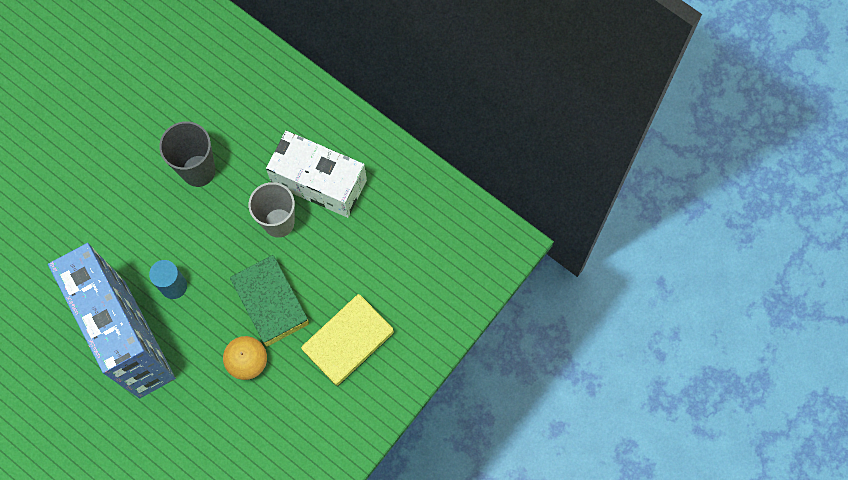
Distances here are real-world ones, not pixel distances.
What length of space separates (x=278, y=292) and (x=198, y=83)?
0.37 m

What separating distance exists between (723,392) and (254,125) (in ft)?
4.01

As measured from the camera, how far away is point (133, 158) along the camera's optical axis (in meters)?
1.91

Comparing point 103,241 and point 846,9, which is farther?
point 846,9

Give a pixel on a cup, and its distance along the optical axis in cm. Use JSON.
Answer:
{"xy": [188, 152], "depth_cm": 188.5}

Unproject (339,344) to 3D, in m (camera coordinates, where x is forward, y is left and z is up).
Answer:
(1.797, 0.121, -0.150)

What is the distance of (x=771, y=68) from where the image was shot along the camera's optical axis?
9.221 feet

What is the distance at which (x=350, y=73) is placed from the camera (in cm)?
258.3

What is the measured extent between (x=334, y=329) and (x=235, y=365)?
0.15m

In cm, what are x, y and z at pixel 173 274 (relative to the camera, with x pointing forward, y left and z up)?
(178.0, 35.5, -4.9)

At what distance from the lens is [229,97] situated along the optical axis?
1.93m

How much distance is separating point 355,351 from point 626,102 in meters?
0.53

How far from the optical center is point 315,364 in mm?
1814

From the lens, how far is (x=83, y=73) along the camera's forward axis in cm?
194.6

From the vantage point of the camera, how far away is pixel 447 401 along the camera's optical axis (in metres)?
2.61

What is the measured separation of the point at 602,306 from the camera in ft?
8.73

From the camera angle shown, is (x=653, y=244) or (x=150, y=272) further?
(x=653, y=244)

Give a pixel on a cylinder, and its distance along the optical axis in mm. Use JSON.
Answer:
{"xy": [168, 279], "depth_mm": 1778}
